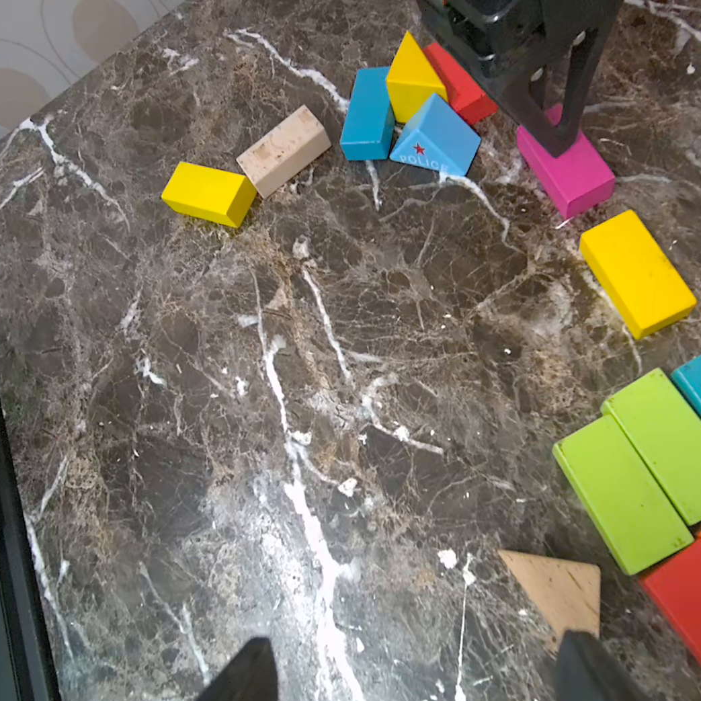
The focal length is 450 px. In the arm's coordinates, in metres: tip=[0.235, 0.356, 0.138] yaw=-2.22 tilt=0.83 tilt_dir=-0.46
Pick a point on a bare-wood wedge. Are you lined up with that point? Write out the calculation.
Bare-wood wedge: pixel (559, 587)
Where the gripper would land, going straight down: (474, 612)
Gap right in the image ≈ 0.037 m
Gap up in the image ≈ 0.011 m
Image right, in the arm's axes = (cos(yaw), sin(yaw)) = (cos(-2.22), sin(-2.22)) = (-0.605, -0.797)
Image up, in the arm's axes = (-sin(yaw), cos(yaw)) = (0.797, -0.605)
Move = gap right × image right + gap up × image up = 0.037 × (-0.605, -0.797) + 0.011 × (0.797, -0.605) = (-0.014, -0.036) m
Goal = tip + move = (0.235, 0.356) + (-0.014, -0.036) = (0.221, 0.320) m
Length of the move = √((-0.014)² + (-0.036)²) = 0.039 m
Lined up (within 0.02 m)? 0.039 ≥ 0.02, so no
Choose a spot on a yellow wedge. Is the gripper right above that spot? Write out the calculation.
Yellow wedge: pixel (409, 76)
Where the gripper would land, going straight down: (474, 612)
Gap right in the image ≈ -0.028 m
Gap up in the image ≈ 0.283 m
Image right, in the arm's axes = (cos(yaw), sin(yaw)) = (cos(-2.22), sin(-2.22)) = (-0.605, -0.797)
Image up, in the arm's axes = (-sin(yaw), cos(yaw)) = (0.797, -0.605)
Move = gap right × image right + gap up × image up = -0.028 × (-0.605, -0.797) + 0.283 × (0.797, -0.605) = (0.242, -0.149) m
Goal = tip + move = (0.235, 0.356) + (0.242, -0.149) = (0.477, 0.207) m
Length of the move = √(0.242² + (-0.149)²) = 0.284 m
Lined up (within 0.02 m)? 0.284 ≥ 0.02, so no
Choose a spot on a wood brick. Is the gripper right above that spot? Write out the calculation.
Wood brick: pixel (285, 150)
Where the gripper would land, going straight down: (474, 612)
Gap right in the image ≈ -0.117 m
Gap up in the image ≈ 0.263 m
Image right, in the arm's axes = (cos(yaw), sin(yaw)) = (cos(-2.22), sin(-2.22)) = (-0.605, -0.797)
Image up, in the arm's axes = (-sin(yaw), cos(yaw)) = (0.797, -0.605)
Move = gap right × image right + gap up × image up = -0.117 × (-0.605, -0.797) + 0.263 × (0.797, -0.605) = (0.280, -0.066) m
Goal = tip + move = (0.235, 0.356) + (0.280, -0.066) = (0.515, 0.290) m
Length of the move = √(0.280² + (-0.066)²) = 0.288 m
Lined up (within 0.02 m)? 0.288 ≥ 0.02, so no
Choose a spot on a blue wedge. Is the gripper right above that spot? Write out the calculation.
Blue wedge: pixel (434, 138)
Where the gripper would land, going straight down: (474, 612)
Gap right in the image ≈ -0.014 m
Gap up in the image ≈ 0.244 m
Image right, in the arm's axes = (cos(yaw), sin(yaw)) = (cos(-2.22), sin(-2.22)) = (-0.605, -0.797)
Image up, in the arm's axes = (-sin(yaw), cos(yaw)) = (0.797, -0.605)
Move = gap right × image right + gap up × image up = -0.014 × (-0.605, -0.797) + 0.244 × (0.797, -0.605) = (0.203, -0.136) m
Goal = tip + move = (0.235, 0.356) + (0.203, -0.136) = (0.438, 0.220) m
Length of the move = √(0.203² + (-0.136)²) = 0.244 m
Lined up (within 0.02 m)? 0.244 ≥ 0.02, so no
